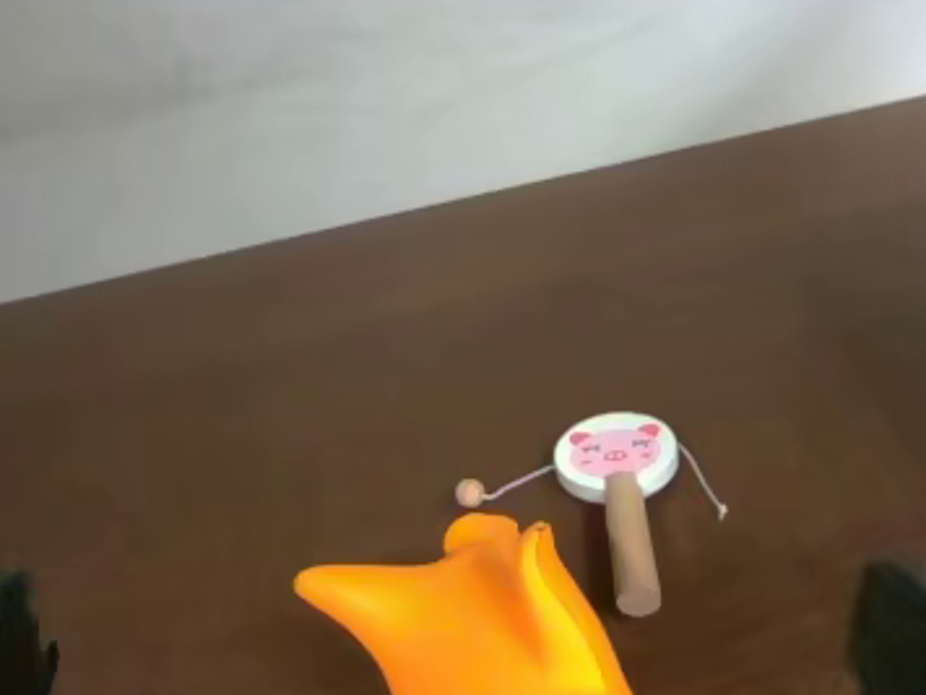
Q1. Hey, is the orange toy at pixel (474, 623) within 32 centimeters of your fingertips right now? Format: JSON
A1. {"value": true}

